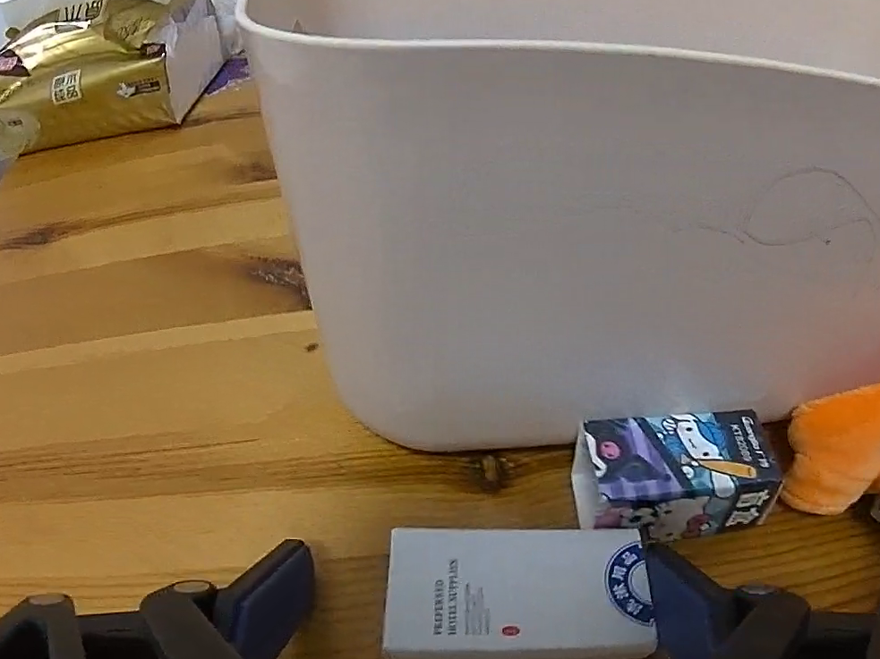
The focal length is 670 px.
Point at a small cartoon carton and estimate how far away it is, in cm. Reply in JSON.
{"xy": [672, 478], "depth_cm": 15.2}
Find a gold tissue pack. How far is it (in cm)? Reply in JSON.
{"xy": [73, 88], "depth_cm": 29.5}
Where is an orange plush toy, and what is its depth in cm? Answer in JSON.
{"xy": [878, 446], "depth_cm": 14.9}
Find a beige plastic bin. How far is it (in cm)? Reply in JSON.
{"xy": [655, 214], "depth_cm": 11.3}
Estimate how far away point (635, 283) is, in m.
0.127
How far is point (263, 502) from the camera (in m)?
0.172
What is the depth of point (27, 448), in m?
0.181
